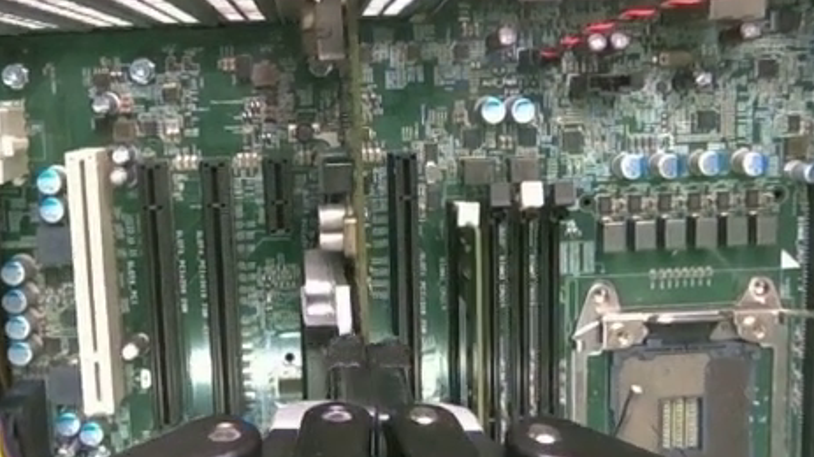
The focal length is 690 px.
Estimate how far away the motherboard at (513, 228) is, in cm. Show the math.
Actual size ~ 27.3 cm
Endpoints: (1, 215), (806, 236)
Size in pixels = sqrt((806 - 1)**2 + (236 - 215)**2) = 805 px
Depth = focal length * actual size / size in pixels = 690 * 27.3 / 805 = 23.4 cm
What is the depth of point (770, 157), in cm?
23.3
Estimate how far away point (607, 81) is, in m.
0.218
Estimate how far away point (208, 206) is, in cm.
22.9
